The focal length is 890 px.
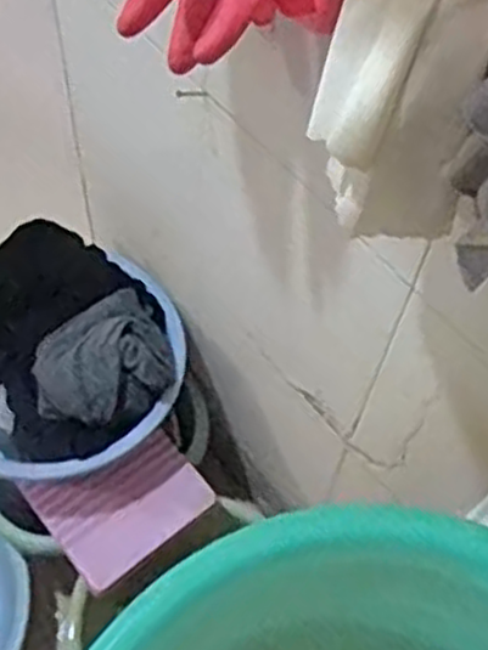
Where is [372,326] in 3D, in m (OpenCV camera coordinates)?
(0.109, 0.000, 0.762)

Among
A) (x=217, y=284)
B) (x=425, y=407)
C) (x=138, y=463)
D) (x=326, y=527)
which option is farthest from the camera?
(x=138, y=463)

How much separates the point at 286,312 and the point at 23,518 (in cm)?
45.0

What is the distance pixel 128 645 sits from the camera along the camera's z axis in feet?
1.536

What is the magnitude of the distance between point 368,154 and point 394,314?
296 millimetres

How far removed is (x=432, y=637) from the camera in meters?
0.552

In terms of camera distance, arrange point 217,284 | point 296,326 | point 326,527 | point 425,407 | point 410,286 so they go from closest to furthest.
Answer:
point 326,527, point 410,286, point 425,407, point 296,326, point 217,284

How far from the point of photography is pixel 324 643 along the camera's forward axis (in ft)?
1.779

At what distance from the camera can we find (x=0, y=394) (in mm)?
1048

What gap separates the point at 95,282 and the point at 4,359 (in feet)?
0.465

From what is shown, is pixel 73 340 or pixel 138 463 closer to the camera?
pixel 73 340

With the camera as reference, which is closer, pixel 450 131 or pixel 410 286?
pixel 450 131

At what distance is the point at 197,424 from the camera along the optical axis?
1.186 m

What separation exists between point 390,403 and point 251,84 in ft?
1.044

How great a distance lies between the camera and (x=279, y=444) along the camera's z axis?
3.573 feet

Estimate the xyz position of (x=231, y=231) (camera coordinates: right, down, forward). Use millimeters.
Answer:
(-12, -96, 910)

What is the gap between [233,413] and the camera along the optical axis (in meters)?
1.122

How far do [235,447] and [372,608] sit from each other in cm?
63.4

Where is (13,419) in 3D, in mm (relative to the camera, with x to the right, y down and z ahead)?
(-264, 106, 1052)

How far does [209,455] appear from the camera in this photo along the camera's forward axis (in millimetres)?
1206

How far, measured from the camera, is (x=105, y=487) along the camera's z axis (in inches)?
44.68

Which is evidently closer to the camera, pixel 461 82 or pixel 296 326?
pixel 461 82

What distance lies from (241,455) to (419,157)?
752 millimetres
